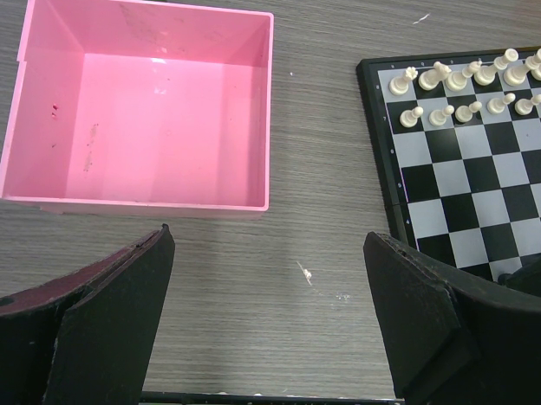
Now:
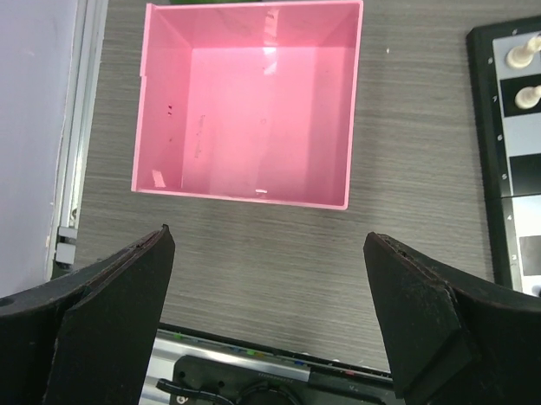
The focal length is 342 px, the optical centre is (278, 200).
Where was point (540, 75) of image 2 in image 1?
[415, 101]
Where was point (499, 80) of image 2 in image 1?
[386, 103]
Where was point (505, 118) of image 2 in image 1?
[394, 135]
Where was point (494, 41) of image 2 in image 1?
[379, 71]
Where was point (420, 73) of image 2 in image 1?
[321, 96]
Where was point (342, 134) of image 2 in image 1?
[253, 148]
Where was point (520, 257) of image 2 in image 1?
hidden
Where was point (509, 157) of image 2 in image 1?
[401, 168]
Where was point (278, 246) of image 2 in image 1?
[187, 268]
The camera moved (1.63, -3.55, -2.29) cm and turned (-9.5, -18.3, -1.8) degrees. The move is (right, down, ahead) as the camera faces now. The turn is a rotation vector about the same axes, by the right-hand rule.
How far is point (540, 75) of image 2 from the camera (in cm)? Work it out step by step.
Same point in image 1: (415, 101)
Lens distortion: small
Without the rotation = (415, 101) rotated by (9.5, 18.3, 1.8) degrees = (590, 12)
Disparity in y = 12 - 75 = -63 px
Pixels from centre = 12 - 200 = -188 px
Depth = (focal length · move down - pixels from centre · move ahead) / disparity = (342 · (-3.55) - (-188) · (-2.29)) / (-63) = (-1214.1 - 430.52) / (-63) = -1644.62 / (-63) = 26.1 cm
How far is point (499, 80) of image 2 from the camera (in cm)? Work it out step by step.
Same point in image 1: (386, 103)
Lens distortion: small
Without the rotation = (386, 103) rotated by (9.5, 18.3, 1.8) degrees = (544, 19)
Disparity in y = 19 - 80 = -61 px
Pixels from centre = 19 - 200 = -181 px
Depth = (focal length · move down - pixels from centre · move ahead) / disparity = (342 · (-3.55) - (-181) · (-2.29)) / (-61) = (-1214.1 - 414.49) / (-61) = -1628.59 / (-61) = 26.7 cm
